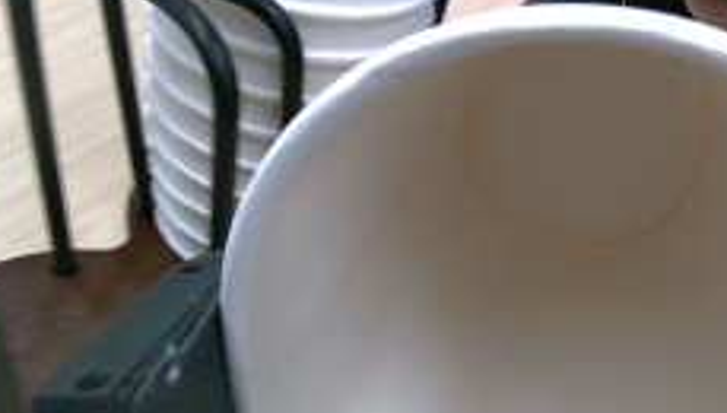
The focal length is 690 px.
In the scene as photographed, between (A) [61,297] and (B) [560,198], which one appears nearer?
(B) [560,198]

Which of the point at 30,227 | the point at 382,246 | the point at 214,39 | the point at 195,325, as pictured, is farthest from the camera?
the point at 30,227

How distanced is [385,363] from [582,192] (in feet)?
0.170

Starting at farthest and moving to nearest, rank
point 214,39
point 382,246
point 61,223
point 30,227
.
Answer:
point 30,227 > point 61,223 > point 214,39 > point 382,246

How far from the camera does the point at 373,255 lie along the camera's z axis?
0.326 feet

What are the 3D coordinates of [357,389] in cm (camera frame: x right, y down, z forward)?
(-0.1, 2.5, 9.5)

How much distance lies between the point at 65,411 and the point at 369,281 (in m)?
0.045

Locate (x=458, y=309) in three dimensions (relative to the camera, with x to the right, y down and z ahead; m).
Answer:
(0.016, 0.017, 0.114)

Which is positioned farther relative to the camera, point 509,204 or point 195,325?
point 509,204

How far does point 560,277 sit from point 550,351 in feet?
0.056

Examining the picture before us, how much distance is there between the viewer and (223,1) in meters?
0.188

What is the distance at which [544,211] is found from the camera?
0.128m

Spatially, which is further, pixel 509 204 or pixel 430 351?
pixel 509 204

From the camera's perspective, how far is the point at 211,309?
0.079 m

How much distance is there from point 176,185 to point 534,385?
166 mm

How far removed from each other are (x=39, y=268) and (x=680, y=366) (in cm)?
22.0

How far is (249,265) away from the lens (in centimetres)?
7.7

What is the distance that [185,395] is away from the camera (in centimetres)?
7.4

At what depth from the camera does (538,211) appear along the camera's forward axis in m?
0.128

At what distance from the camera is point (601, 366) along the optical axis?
0.109 m

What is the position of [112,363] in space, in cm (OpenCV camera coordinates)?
(-2.3, 1.5, 6.9)

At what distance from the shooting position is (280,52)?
188 mm

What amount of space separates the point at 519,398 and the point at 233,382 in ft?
0.157
